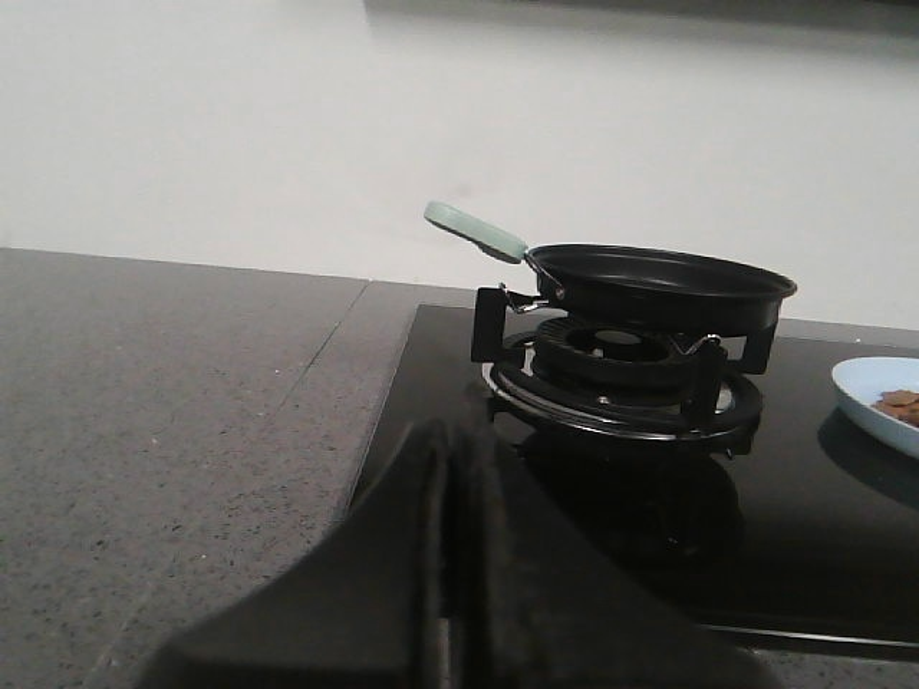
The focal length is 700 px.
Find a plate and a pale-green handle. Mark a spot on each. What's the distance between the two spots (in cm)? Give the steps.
Plate: at (859, 379), depth: about 51.2 cm
Pale-green handle: at (506, 247), depth: about 40.5 cm
Difference in the image plane: about 27.5 cm
Depth difference = 51.2 - 40.5 = 10.7 cm
Total distance = sqrt(difference in the image plane^2 + depth difference^2) = sqrt(27.5^2 + 10.7^2) = 29.5 cm
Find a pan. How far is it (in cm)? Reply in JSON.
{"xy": [623, 286], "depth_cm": 39.0}
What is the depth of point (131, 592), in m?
0.253
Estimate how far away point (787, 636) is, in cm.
25.8
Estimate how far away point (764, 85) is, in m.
0.684
